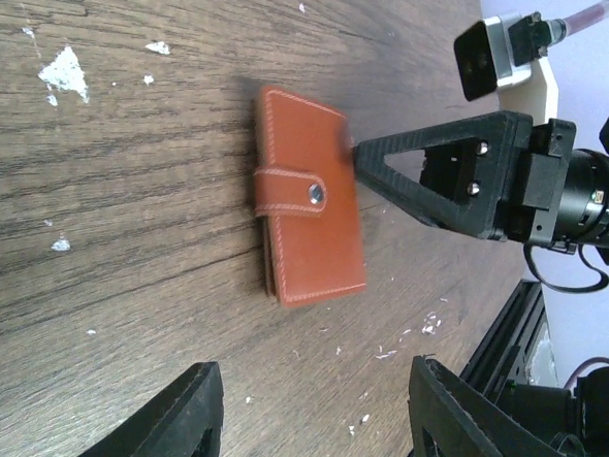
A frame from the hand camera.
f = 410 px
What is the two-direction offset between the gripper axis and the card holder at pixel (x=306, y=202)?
left 0.2 inches / up 0.1 inches
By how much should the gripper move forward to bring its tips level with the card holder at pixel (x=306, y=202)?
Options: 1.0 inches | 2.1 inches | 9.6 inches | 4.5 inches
4.5 inches
